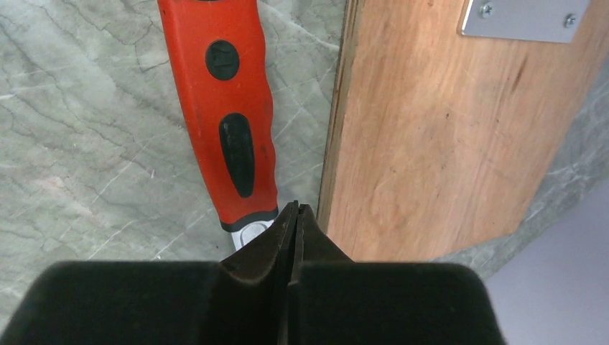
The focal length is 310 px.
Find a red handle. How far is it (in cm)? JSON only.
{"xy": [214, 37], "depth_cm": 11.0}
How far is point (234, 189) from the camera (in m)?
0.14
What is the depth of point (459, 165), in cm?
21.3
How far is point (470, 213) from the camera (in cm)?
25.0
